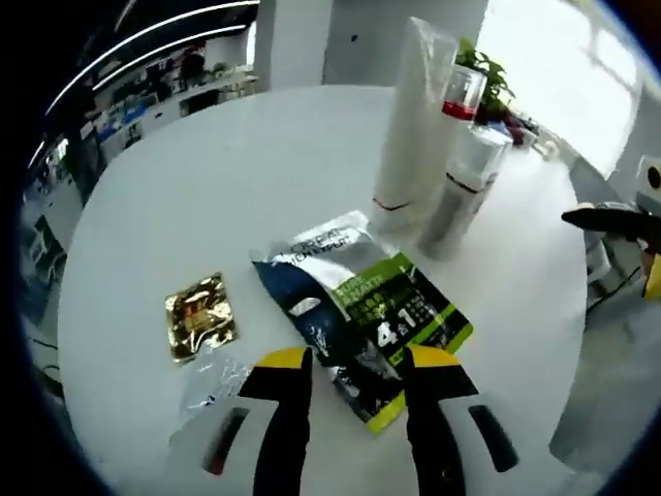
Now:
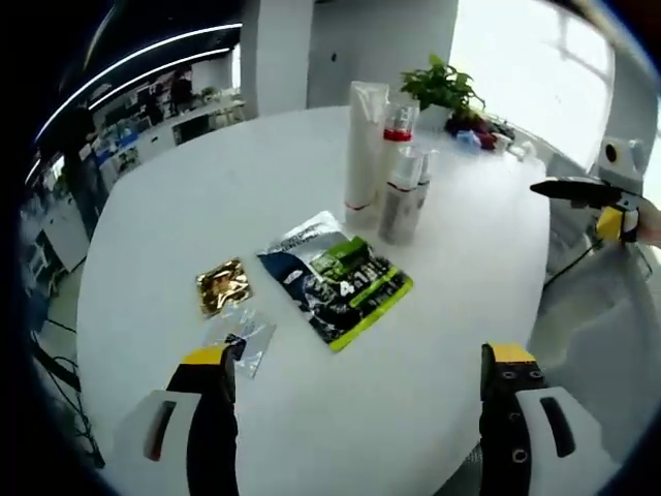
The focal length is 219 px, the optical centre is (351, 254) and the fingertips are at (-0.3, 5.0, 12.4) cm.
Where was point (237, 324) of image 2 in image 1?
[218, 383]
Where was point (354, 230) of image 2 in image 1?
[384, 239]
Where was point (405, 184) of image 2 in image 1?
[474, 182]
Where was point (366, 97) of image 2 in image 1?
[428, 48]
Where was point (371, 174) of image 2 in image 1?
[420, 161]
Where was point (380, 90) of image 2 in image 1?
[448, 41]
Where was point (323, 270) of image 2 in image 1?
[353, 302]
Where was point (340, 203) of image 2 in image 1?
[367, 196]
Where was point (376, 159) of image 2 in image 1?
[430, 141]
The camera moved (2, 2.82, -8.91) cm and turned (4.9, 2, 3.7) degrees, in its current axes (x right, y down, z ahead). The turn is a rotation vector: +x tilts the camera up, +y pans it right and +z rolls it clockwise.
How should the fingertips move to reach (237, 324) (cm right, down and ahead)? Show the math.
Match in image 1: (218, 383)
Lens distortion: too large to triangulate
Estimated depth ≈ 18.8 cm
Right of the camera ≈ -11.3 cm
Down from the camera ≈ 7.0 cm
From the fingertips = (right, down, depth) − fingertips = (-11.3, 7.0, 18.8) − (-0.3, 5.0, 12.4) = (-11.0, 2.0, 6.4) cm
Between the fingers? no
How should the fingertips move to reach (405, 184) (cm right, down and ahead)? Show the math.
Match in image 1: (474, 182)
Lens distortion: too large to triangulate
Estimated depth ≈ 21.7 cm
Right of the camera ≈ 5.7 cm
Down from the camera ≈ -7.3 cm
From the fingertips = (right, down, depth) − fingertips = (5.7, -7.3, 21.7) − (-0.3, 5.0, 12.4) = (6.0, -12.3, 9.3) cm
Between the fingers? no
